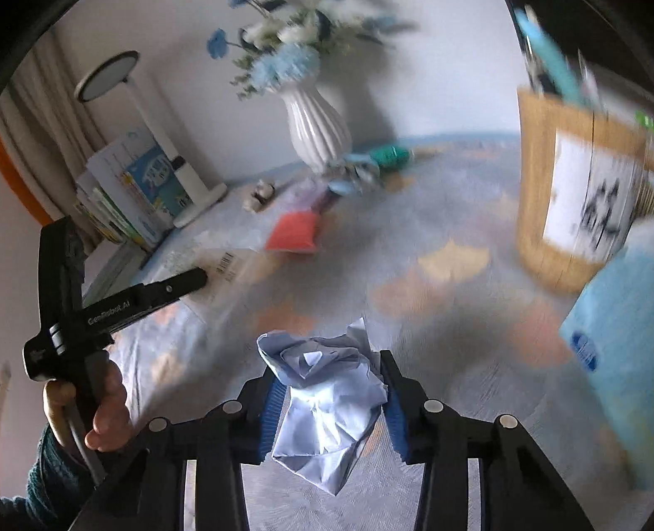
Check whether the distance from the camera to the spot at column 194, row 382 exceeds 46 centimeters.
No.
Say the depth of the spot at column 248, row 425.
6.7 centimeters, roughly.
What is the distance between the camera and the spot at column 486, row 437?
5.7 centimeters from the camera.
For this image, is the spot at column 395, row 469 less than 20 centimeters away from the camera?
Yes.
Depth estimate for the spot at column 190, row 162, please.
About 58.3 centimeters.
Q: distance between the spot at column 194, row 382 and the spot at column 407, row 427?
Estimated: 19.7 centimeters.
